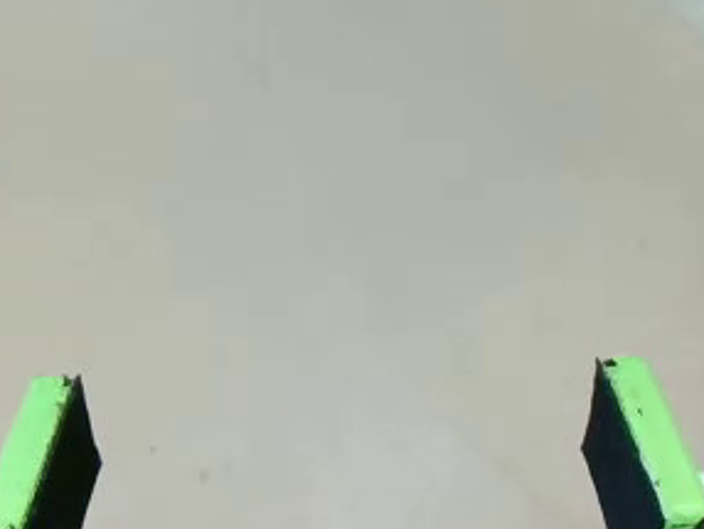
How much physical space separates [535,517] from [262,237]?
17.2cm

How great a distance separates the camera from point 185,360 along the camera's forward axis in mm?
385

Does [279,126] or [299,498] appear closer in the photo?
[299,498]

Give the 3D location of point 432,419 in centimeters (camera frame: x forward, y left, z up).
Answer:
(36.2, -3.3, -6.3)

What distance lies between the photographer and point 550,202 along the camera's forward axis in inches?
15.56

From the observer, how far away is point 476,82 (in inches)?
16.79

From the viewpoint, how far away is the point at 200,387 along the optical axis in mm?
379

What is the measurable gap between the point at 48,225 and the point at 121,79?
0.289 feet

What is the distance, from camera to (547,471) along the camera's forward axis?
1.143ft

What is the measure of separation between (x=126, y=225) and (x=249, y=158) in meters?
0.066

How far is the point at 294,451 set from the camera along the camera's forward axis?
1.191ft

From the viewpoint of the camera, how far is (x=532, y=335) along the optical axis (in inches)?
14.63

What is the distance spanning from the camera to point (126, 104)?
0.445m

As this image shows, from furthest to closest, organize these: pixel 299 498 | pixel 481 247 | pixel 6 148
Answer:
pixel 6 148
pixel 481 247
pixel 299 498

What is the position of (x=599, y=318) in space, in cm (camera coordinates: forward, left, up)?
(37.1, -10.4, -2.4)

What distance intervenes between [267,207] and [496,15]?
0.154 m

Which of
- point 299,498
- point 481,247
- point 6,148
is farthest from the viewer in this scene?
point 6,148

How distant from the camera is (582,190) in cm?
39.7

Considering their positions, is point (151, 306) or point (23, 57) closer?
point (151, 306)

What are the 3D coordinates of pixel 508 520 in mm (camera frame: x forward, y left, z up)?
(342, -62, -101)

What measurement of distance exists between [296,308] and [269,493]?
0.266 ft

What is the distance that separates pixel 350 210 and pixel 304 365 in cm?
7.5

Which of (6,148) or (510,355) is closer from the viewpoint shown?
(510,355)
